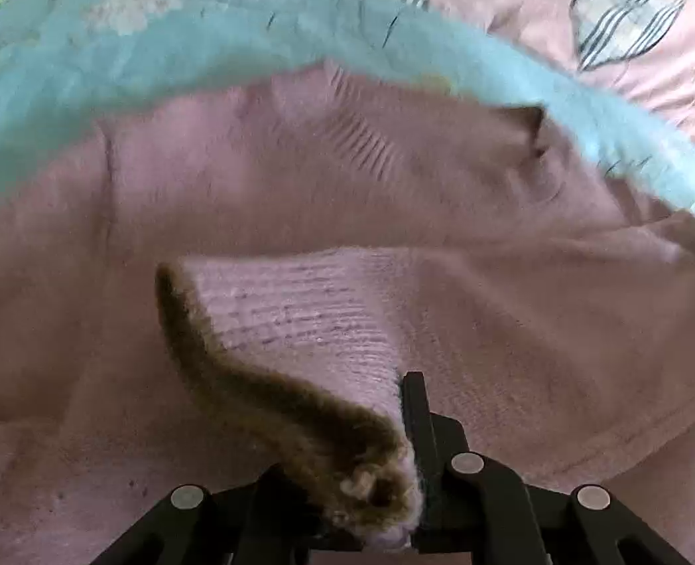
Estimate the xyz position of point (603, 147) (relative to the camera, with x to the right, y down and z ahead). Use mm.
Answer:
(251, -135, 332)

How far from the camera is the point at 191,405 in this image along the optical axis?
121 millimetres

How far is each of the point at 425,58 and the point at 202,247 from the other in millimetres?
231

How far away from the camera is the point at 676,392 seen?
0.603 feet

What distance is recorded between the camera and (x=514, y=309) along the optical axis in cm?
18.0

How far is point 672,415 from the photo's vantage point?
175 millimetres

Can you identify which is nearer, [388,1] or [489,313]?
[489,313]

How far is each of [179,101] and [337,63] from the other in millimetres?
115

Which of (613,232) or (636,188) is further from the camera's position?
(636,188)

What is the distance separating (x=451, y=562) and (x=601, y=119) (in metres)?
0.43

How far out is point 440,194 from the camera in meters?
0.21

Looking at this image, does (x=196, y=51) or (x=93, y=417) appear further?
(x=196, y=51)

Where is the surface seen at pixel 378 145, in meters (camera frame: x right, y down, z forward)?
(0.016, -0.074, 0.212)

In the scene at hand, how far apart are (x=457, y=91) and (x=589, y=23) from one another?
26.6cm

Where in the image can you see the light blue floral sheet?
(67, 50)

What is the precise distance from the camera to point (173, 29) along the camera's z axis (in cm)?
22.0

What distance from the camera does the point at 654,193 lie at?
1.043 ft

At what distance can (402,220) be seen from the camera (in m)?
0.20

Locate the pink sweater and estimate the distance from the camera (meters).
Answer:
(531, 296), 0.187 meters
